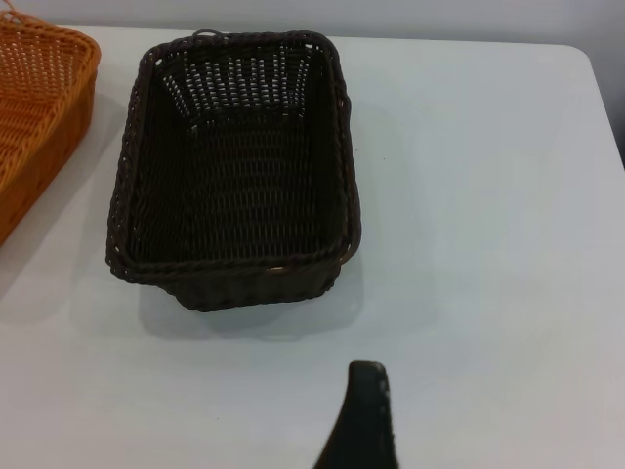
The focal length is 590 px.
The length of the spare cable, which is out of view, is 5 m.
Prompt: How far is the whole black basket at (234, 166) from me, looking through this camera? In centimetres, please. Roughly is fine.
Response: 63

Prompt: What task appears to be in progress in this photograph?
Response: No specific task is evident, although the gripper may be about to handle one of the baskets.

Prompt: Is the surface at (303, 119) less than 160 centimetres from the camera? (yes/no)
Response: yes

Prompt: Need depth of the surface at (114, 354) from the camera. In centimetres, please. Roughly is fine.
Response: 51

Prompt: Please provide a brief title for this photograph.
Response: Woven Baskets on a White Surface

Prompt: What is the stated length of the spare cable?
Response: The stated length of the spare cable is 5 m.

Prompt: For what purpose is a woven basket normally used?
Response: It is normally used for holding, storing or carrying items.

